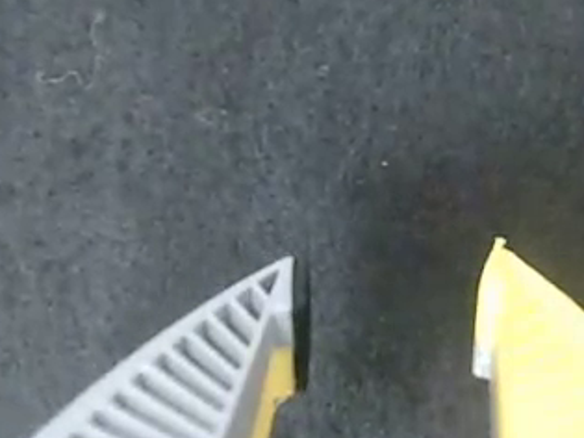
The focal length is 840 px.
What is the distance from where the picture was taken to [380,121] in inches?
5.39

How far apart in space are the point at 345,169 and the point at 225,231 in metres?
0.023

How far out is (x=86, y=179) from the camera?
14.5cm

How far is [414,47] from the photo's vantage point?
0.441 feet

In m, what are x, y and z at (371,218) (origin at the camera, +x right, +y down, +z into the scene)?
(0.013, 0.000, 0.140)

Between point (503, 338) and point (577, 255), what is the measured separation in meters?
0.037

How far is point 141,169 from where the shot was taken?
143 millimetres

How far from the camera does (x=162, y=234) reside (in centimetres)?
14.5

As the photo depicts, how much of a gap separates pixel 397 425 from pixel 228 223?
4.5 cm

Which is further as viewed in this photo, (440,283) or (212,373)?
(440,283)

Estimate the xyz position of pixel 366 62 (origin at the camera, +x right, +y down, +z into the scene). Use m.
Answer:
(0.012, -0.026, 0.136)

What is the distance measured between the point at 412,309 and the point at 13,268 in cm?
6.9

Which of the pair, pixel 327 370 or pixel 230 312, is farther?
pixel 327 370

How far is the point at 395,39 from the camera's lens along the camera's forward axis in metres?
0.134

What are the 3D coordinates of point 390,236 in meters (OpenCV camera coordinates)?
(0.016, 0.003, 0.140)

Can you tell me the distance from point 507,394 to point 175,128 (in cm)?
7.1

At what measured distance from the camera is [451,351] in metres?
0.142

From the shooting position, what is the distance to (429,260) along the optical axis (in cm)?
14.0

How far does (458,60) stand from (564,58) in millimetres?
17

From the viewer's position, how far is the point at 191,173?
0.142 m
